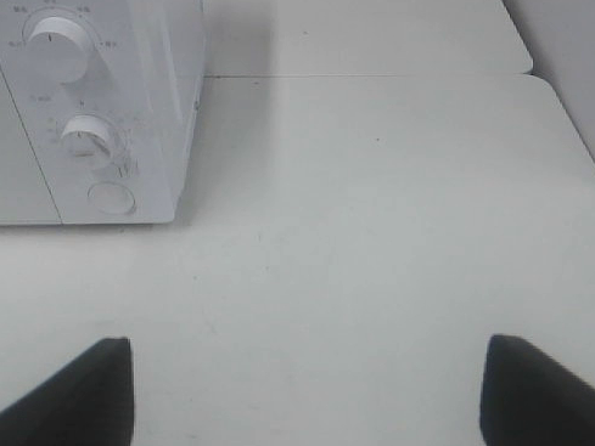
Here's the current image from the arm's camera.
Q: Suppose the lens faces north horizontally: is the round button at pixel (110, 197) more to the west or east of the image centre?
A. east
B. west
A: B.
Q: Which edge of the photo, right or left, is the timer knob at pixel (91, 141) nearer to?
A. right
B. left
A: B.
Q: If the timer knob were slid sideways to the nearer side edge of the photo, which edge would it reach, left or right?
A. left
B. right
A: A.
